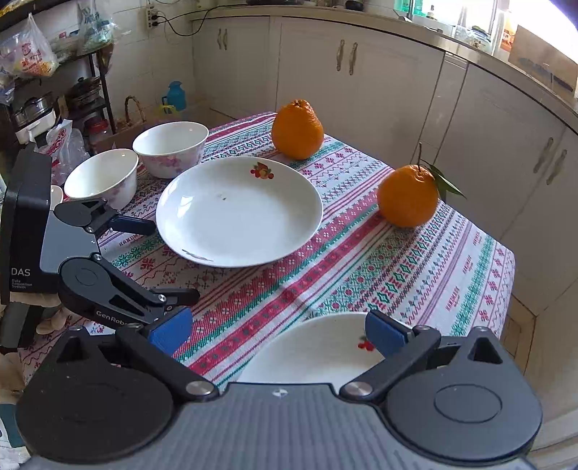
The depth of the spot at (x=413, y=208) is 288 millimeters.
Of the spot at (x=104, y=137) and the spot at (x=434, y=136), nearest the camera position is the spot at (x=434, y=136).
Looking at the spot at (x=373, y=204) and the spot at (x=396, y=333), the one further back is the spot at (x=373, y=204).
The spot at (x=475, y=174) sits 731 millimeters from the camera.
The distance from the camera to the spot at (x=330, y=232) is 313 millimeters.
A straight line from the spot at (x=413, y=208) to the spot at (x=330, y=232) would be 104 millimeters long.
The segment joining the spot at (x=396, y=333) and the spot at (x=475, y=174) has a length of 945 millimeters.
